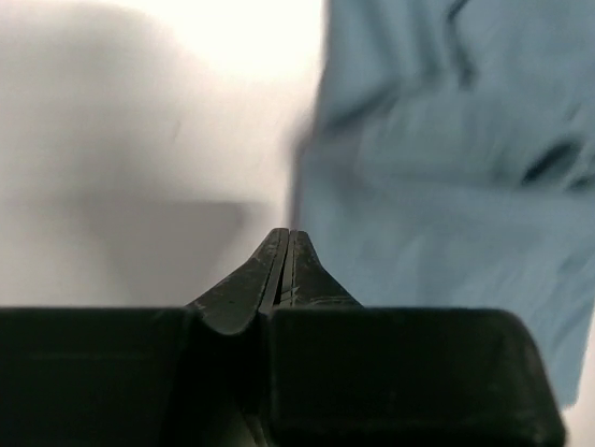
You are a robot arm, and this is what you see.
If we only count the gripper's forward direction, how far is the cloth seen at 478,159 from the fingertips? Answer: 53 millimetres.
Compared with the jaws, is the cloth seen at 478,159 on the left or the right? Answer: Right.
